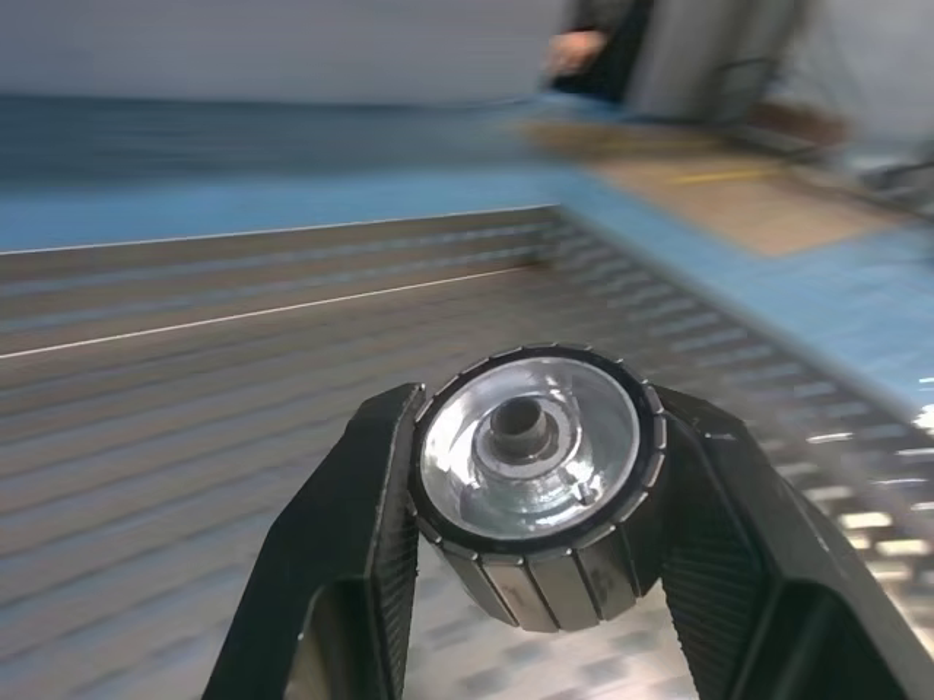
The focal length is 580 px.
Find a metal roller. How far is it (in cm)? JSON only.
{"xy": [536, 487], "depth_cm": 7.8}
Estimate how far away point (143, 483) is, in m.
0.181
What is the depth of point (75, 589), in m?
0.148
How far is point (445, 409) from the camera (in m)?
0.091
